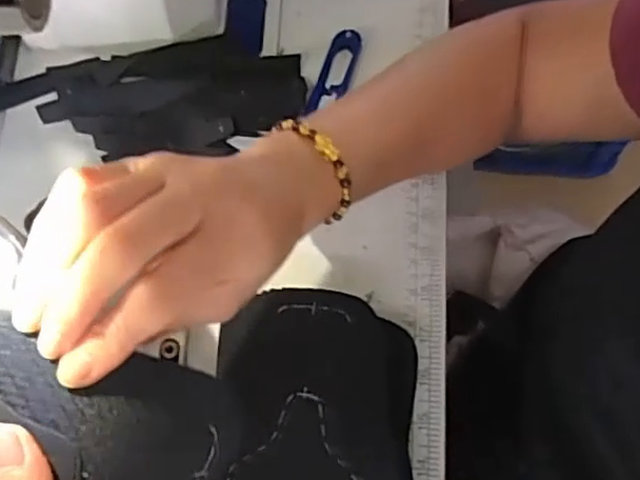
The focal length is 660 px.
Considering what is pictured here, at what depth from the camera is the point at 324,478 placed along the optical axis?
1.102 feet

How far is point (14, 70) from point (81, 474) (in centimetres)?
36.0

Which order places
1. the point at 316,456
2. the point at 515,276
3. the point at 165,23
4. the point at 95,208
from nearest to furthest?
the point at 95,208 < the point at 316,456 < the point at 165,23 < the point at 515,276

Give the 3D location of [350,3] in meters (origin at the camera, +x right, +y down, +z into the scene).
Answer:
(0.020, -0.162, 0.482)

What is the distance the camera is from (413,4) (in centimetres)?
47.9

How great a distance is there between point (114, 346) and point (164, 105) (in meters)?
0.261

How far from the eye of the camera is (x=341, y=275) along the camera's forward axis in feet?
1.354

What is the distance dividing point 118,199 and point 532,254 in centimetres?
44.7

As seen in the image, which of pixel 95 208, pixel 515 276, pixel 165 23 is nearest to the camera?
pixel 95 208

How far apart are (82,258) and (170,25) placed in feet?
0.908

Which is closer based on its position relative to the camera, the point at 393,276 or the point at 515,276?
the point at 393,276

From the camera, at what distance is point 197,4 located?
43.6 cm

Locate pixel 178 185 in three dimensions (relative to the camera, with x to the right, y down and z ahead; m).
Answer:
(-0.048, -0.017, 0.222)

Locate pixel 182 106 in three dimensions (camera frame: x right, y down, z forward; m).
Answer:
(-0.089, -0.084, 0.434)

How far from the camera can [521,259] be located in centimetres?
57.9

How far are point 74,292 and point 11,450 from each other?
5.3cm

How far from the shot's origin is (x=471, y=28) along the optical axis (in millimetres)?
406

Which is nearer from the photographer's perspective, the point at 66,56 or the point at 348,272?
the point at 348,272

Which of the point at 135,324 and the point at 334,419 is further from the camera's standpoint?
the point at 334,419

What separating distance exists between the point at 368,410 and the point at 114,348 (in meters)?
0.182

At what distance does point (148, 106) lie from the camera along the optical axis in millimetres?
439

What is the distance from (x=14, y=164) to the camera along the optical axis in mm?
446

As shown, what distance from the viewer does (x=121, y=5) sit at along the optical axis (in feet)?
1.404
